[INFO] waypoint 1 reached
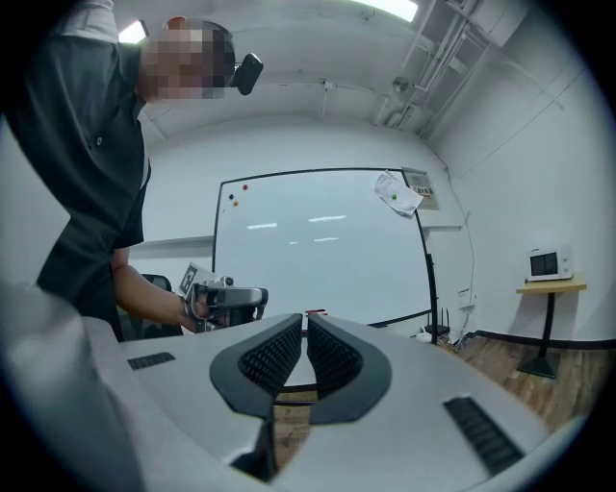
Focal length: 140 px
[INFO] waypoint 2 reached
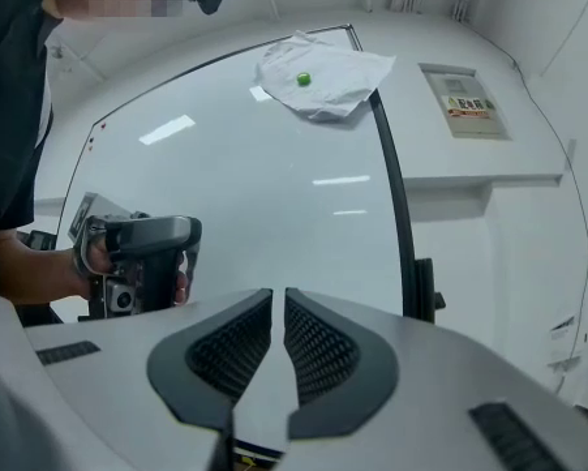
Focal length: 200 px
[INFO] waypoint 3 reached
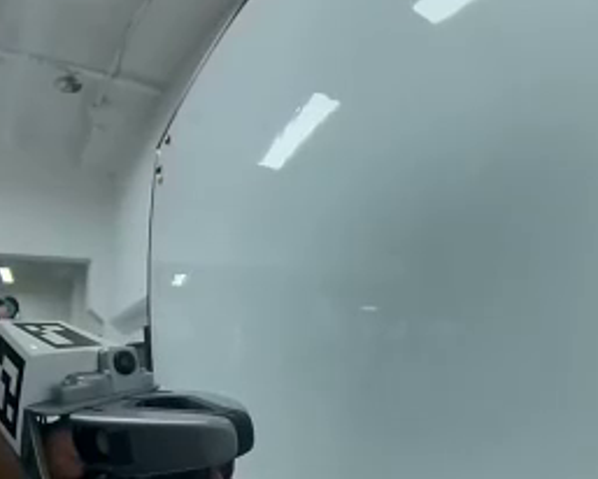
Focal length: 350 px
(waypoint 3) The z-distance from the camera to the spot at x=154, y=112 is 230.6 cm.
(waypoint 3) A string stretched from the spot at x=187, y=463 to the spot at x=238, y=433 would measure 3.0 cm.
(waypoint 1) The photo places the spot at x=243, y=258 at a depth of 70.7 cm.
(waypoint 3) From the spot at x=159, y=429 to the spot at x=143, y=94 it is 270.9 cm.
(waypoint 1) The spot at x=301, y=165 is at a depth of 132.1 cm.
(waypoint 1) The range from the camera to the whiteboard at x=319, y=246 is 71.3 cm.
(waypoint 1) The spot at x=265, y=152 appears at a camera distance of 133.1 cm.
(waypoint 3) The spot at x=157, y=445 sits 16.0 cm from the camera.
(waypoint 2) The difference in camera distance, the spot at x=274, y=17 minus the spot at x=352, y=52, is 66.1 cm.
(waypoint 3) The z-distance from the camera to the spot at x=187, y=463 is 15.5 cm.
